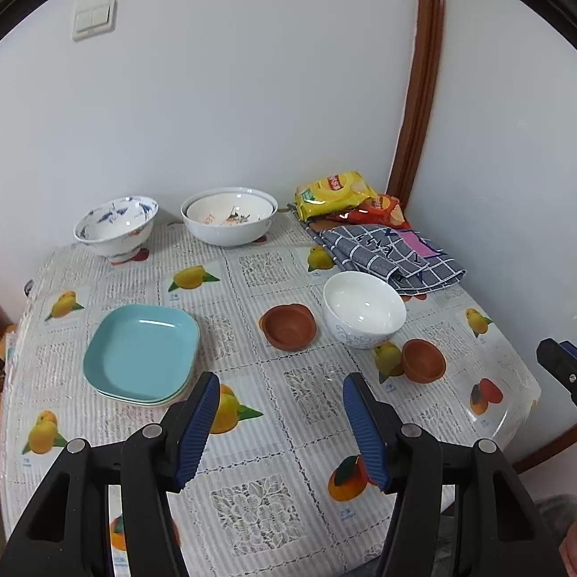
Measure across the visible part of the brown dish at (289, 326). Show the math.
True span ≈ 7.1 cm
Opposite edges: (267, 340), (312, 315)
Span in the image = sqrt((312 - 267)^2 + (340 - 315)^2) = 51 px
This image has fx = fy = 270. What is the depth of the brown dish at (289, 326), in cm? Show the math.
Depth = focal length * true span / span in the image = 270 * 7.1 / 51 = 37.6 cm
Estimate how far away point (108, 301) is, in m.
0.387
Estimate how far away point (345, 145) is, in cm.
61.3
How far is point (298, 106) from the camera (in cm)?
50.5
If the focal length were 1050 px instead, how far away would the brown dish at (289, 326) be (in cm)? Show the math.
Depth = focal length * true span / span in the image = 1050 * 7.1 / 51 = 146.2 cm
